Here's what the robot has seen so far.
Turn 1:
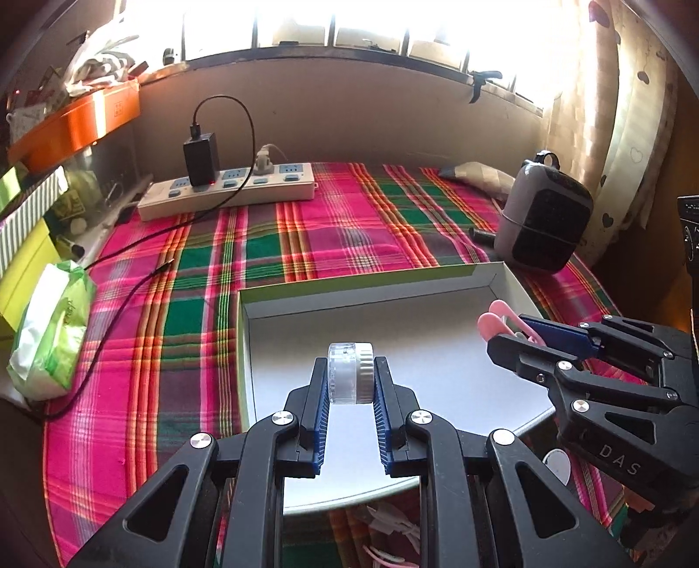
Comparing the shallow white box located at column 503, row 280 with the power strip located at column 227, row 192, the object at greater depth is the power strip.
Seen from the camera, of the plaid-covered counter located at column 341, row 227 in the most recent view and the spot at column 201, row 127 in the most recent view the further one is the spot at column 201, row 127 in the most recent view.
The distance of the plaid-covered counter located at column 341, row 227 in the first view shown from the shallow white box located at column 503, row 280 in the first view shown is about 18 cm.
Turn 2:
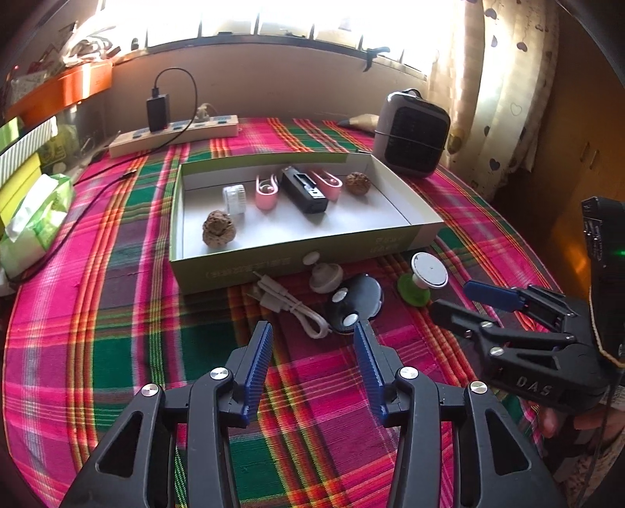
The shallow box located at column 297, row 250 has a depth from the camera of 16 cm.
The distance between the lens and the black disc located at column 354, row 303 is 15 cm.
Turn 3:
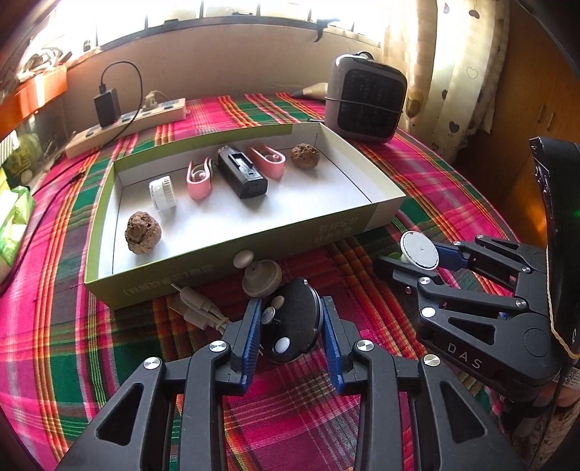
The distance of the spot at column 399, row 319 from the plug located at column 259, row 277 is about 10 cm.
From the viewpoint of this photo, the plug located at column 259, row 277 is 12 cm away.
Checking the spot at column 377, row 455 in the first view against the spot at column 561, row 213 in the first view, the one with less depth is the spot at column 377, row 455 in the first view.
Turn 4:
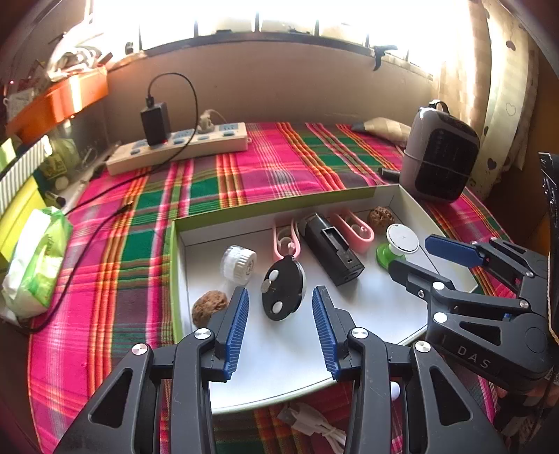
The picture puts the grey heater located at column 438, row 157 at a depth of 21 cm.
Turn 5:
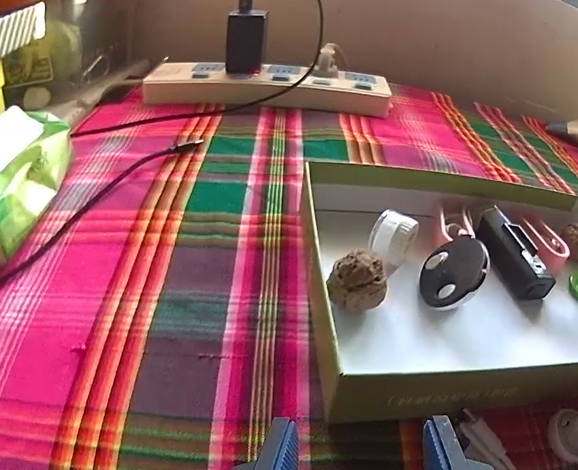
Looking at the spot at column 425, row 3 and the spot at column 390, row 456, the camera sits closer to the spot at column 390, row 456.
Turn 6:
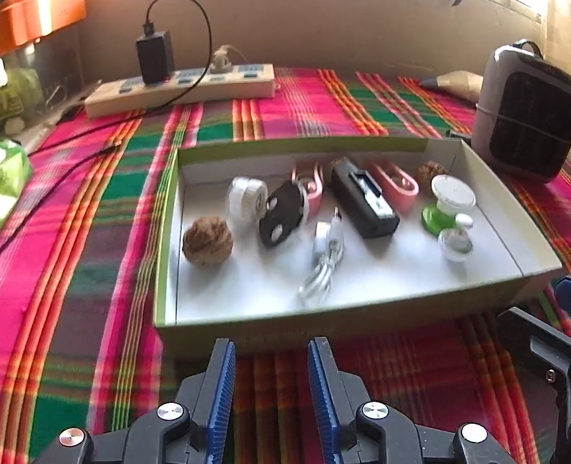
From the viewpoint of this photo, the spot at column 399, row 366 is 15 cm away.
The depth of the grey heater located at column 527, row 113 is 24 cm.
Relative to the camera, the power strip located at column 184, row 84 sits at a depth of 37 cm.
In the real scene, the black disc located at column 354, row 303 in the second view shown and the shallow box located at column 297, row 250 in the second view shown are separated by 5 cm, point to point.
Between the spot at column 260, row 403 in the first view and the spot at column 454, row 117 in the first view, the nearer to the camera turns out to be the spot at column 260, row 403 in the first view.
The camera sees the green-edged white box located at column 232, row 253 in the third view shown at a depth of 12 cm.
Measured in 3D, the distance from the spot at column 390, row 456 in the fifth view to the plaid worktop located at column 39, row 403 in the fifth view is 15 cm.
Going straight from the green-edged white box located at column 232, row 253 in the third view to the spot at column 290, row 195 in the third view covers 10 cm.
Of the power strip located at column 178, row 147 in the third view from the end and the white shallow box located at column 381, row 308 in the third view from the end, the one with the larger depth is the power strip.
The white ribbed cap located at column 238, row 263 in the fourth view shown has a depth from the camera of 15 cm.
